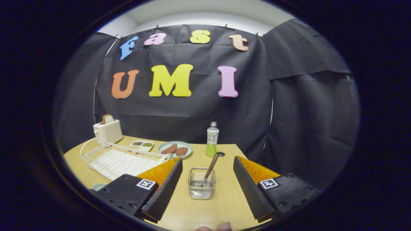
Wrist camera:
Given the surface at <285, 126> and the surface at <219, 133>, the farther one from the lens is the surface at <219, 133>.
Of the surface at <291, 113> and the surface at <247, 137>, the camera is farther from the surface at <247, 137>.
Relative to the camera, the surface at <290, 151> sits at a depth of 53 centimetres.
